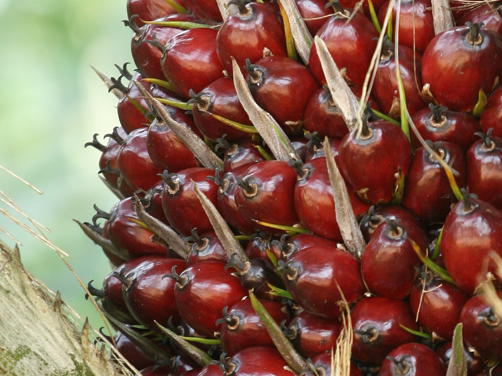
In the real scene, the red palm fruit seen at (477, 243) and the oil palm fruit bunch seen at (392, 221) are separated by four centimetres, point to point.
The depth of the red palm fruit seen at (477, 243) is sixty-two centimetres.
